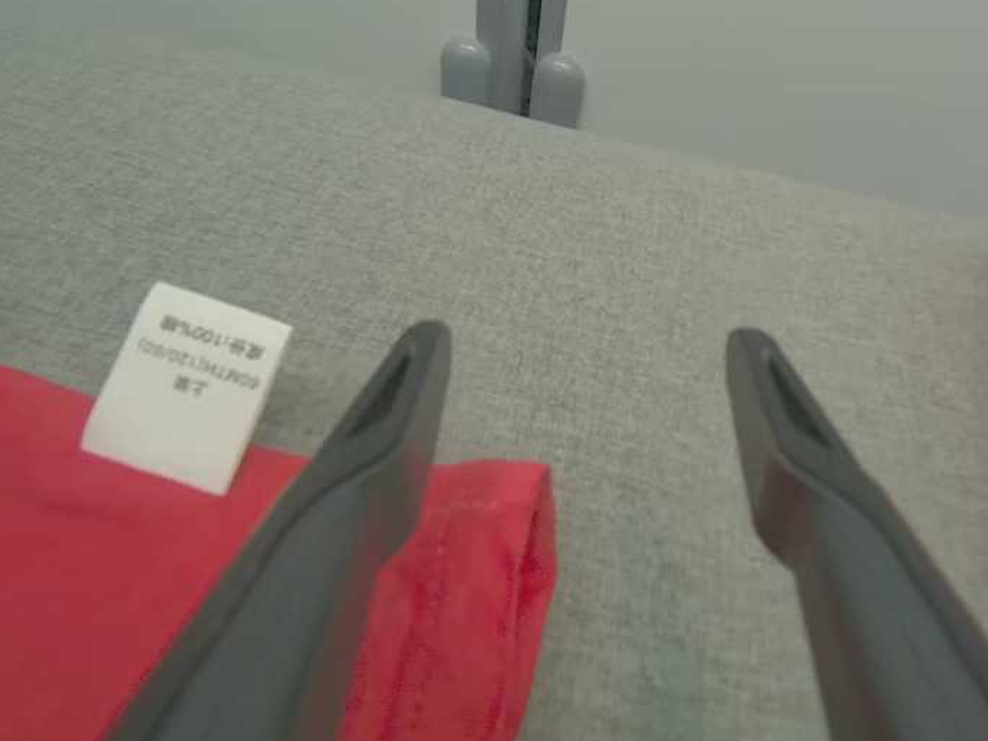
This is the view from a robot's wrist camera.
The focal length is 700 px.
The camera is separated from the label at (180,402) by 4.7 inches.
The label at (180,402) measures 1.0 inches across.
